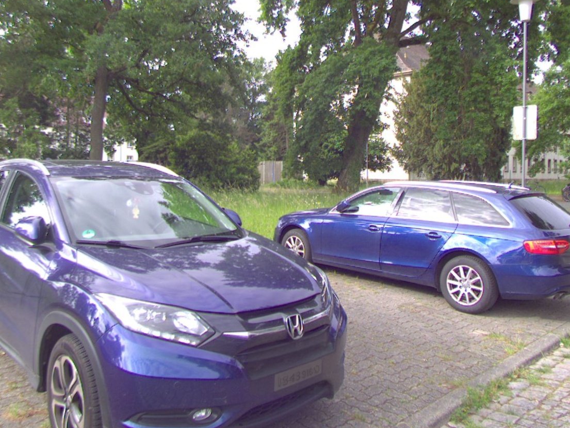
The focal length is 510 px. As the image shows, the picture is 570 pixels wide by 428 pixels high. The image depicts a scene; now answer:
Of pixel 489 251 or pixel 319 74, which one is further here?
pixel 319 74

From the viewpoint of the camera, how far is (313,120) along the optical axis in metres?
22.5

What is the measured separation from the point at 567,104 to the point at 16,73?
161 feet

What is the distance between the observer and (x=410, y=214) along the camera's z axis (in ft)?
21.8

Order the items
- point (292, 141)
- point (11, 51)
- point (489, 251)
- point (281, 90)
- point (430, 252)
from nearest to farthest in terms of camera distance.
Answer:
point (489, 251), point (430, 252), point (11, 51), point (292, 141), point (281, 90)

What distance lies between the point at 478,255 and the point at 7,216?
488 cm

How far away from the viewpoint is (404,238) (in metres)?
6.63

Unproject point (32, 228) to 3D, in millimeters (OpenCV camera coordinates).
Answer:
(-1552, 84, 3087)

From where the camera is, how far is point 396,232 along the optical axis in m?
6.73

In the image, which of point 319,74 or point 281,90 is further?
point 281,90

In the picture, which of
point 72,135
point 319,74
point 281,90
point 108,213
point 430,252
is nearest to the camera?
point 108,213

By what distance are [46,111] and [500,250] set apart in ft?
149

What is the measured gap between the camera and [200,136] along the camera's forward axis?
2763 cm

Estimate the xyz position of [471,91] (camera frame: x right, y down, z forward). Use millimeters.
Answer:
(7510, -4776, 20782)

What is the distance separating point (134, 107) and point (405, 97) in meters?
27.7

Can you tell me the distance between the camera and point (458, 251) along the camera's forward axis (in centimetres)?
642

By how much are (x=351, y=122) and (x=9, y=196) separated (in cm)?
1955

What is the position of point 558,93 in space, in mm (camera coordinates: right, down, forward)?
(27574, -11759, 52635)

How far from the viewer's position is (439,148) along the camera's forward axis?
132 feet

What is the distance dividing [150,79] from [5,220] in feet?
77.3

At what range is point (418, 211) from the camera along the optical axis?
6763 millimetres

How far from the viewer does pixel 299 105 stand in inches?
1220

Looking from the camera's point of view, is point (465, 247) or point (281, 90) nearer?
point (465, 247)
